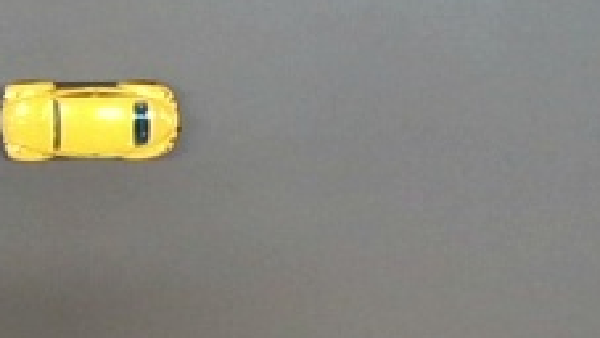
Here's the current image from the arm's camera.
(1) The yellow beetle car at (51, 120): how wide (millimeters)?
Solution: I'd put it at 44 millimeters.
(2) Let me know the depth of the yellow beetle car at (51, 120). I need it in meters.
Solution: The camera is 0.591 meters from the yellow beetle car at (51, 120).
